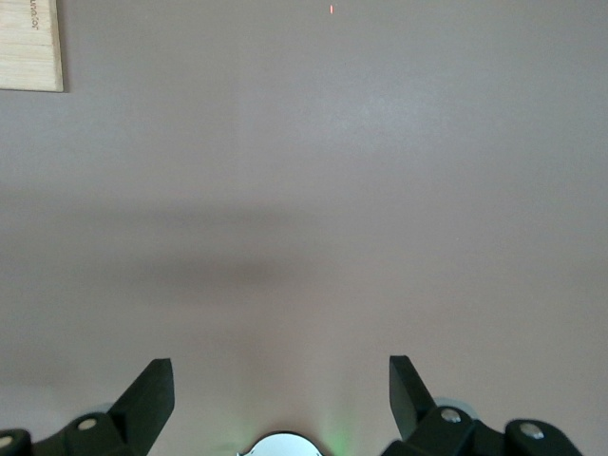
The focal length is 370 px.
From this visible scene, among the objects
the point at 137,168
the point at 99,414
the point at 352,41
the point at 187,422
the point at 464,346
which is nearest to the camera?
the point at 99,414

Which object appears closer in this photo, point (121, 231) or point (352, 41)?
point (352, 41)

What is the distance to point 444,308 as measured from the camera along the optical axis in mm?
641

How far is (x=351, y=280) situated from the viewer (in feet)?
2.082

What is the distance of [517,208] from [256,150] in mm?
437

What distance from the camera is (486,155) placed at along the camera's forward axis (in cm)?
58.6

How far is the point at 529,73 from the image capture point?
558 mm

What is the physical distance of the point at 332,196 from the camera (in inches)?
23.81

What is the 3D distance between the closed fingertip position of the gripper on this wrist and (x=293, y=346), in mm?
522

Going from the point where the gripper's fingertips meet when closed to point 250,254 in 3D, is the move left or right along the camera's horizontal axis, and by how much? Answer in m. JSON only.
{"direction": "left", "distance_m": 0.085}

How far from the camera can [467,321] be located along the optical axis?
64.5cm

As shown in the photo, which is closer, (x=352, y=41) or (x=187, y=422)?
(x=352, y=41)

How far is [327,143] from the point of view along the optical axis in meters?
0.587

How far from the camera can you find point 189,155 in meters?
0.595

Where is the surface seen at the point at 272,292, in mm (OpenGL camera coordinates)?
(-60, -109, -642)

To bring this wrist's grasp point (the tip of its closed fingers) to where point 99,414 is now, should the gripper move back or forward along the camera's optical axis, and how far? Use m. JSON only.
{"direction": "back", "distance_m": 0.056}

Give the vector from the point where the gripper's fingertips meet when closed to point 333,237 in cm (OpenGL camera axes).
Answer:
(5.7, 4.5, -45.6)

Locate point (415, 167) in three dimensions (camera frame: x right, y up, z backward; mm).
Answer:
(176, 100, -592)

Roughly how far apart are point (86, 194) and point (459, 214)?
24.49 inches

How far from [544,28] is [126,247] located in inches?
29.47

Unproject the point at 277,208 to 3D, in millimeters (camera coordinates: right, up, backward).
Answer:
(-47, 35, -611)

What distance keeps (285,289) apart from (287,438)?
296 mm

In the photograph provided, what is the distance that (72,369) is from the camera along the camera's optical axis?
0.682m

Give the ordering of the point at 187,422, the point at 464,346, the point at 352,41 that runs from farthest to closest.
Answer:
the point at 187,422
the point at 464,346
the point at 352,41

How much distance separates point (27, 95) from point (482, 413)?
37.78 inches

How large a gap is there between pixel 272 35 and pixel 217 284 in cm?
41.3

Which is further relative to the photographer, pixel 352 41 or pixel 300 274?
pixel 300 274
